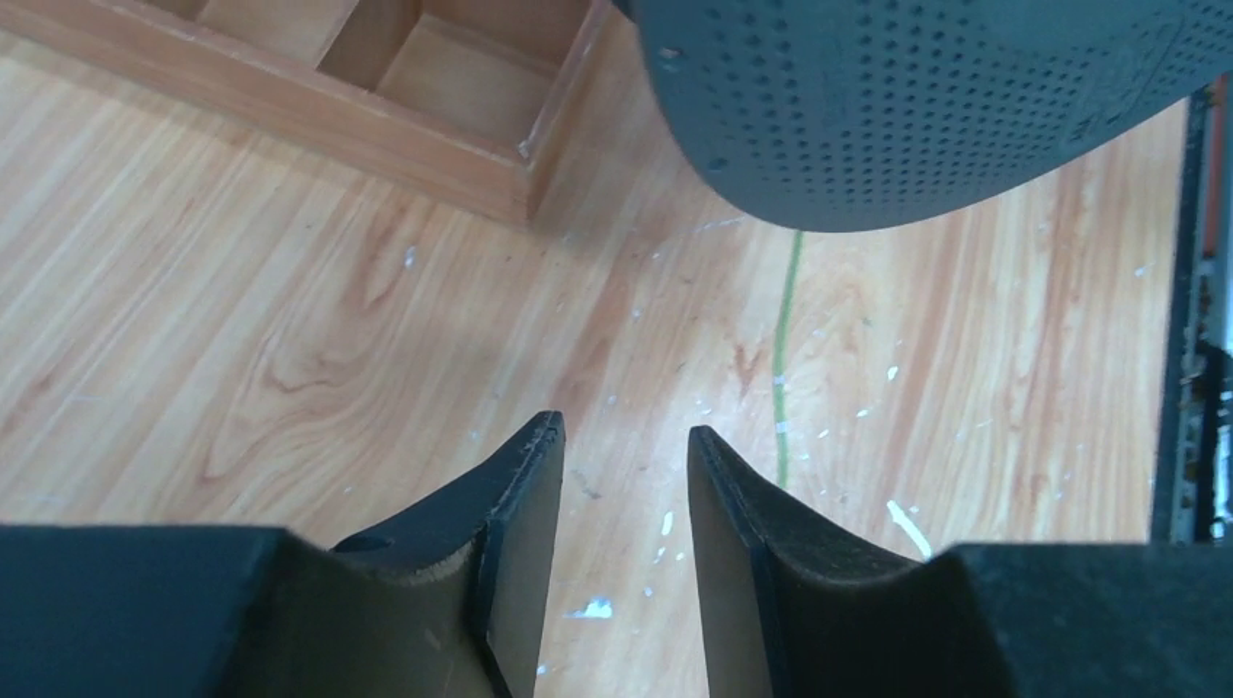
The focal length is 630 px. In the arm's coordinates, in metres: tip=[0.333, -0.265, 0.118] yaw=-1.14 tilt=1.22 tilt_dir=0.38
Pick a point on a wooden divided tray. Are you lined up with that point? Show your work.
Wooden divided tray: at (425, 87)
Going straight down, the gripper lands at: (591, 492)
Offset right in the image ≈ -0.084 m
Offset up in the image ≈ 0.175 m
Image right, in the arm's axes = (cos(yaw), sin(yaw)) = (cos(-1.14), sin(-1.14)) = (0.418, -0.909)
Image up, in the arm's axes = (-sin(yaw), cos(yaw)) = (0.909, 0.418)
Move = offset right · image right + offset up · image up = -0.084 · (0.418, -0.909) + 0.175 · (0.909, 0.418) = (0.124, 0.150) m
Goal = tip + move = (0.333, -0.265) + (0.124, 0.150) = (0.457, -0.115) m
Distance to move = √(0.124² + 0.150²) = 0.195 m
Lined up (within 0.02 m)? 0.195 ≥ 0.02, so no
